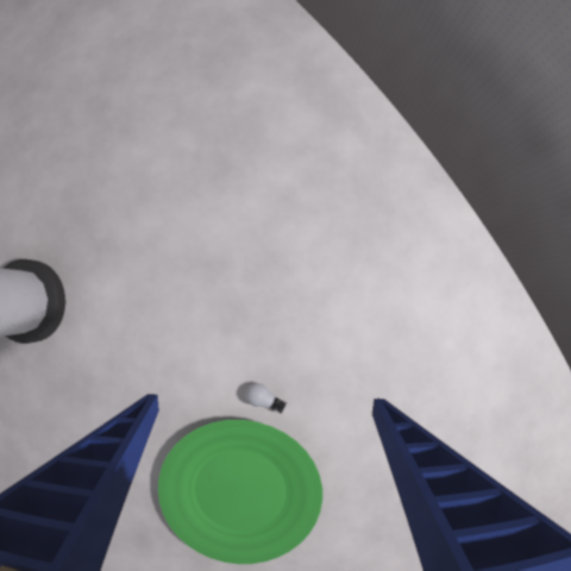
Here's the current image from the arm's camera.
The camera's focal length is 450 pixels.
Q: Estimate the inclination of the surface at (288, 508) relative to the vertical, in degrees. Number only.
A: 66
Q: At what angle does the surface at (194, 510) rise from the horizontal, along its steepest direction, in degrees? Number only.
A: 24
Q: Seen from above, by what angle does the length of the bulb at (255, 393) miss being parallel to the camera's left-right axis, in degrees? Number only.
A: 27
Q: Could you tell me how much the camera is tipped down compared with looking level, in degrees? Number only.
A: 87
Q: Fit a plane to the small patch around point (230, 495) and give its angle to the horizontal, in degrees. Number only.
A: 0
